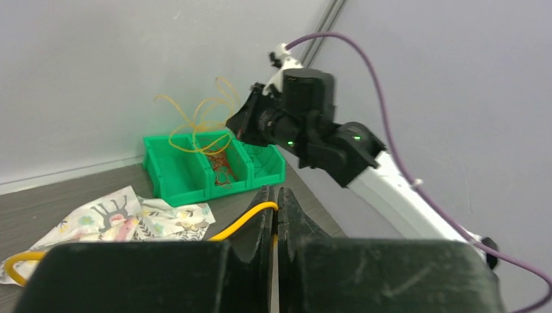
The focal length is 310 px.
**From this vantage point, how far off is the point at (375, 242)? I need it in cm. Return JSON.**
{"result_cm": 3}

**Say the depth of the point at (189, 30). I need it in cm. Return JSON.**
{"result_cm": 63}

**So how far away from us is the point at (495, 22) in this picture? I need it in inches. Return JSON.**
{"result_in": 23}

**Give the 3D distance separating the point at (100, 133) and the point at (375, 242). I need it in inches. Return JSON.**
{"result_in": 30}

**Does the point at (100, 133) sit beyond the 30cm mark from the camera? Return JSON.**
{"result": true}

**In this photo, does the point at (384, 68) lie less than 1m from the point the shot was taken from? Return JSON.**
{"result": true}

